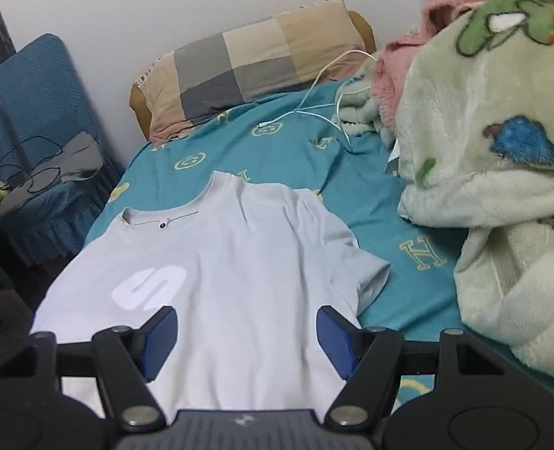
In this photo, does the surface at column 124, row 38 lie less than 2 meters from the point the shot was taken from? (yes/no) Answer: Yes
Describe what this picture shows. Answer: A white shirt is spread out on a bed with a teal patterned sheet, with a checked pillow behind it, a pile of fabric to the right and dark gripper parts along the bottom edge.
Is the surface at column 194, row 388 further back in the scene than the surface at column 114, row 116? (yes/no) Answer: No
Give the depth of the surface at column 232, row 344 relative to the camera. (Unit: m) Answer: 0.316
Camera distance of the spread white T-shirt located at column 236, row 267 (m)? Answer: 0.401
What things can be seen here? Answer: White shirt, teal sheet, checked pillow, white cable, piled fabric, dark gripper parts.
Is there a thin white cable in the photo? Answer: Yes, a thin white cable lies near the pillow.
